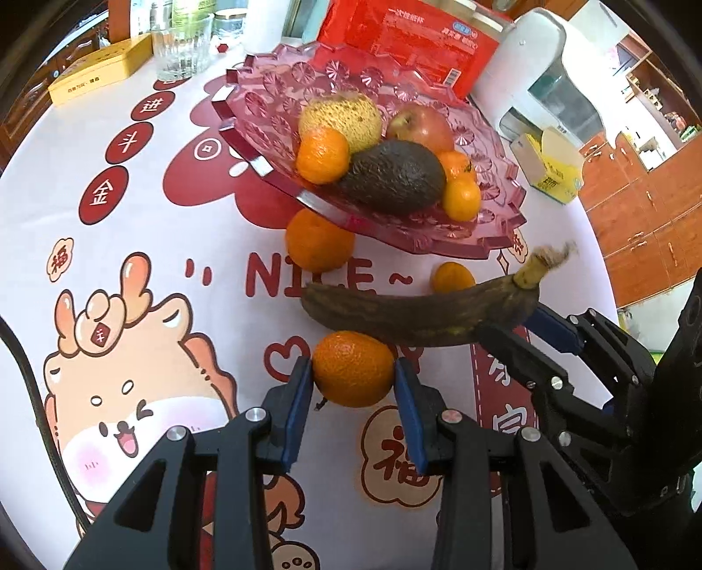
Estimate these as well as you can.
distance camera the spot at (564, 420)
I need it in m. Number only. Answer: 0.081
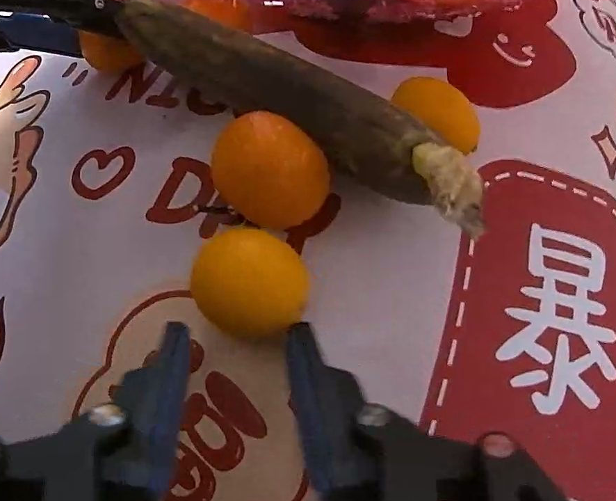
distance camera the spot at (505, 158)
I need it in m. Number only. Answer: 0.164
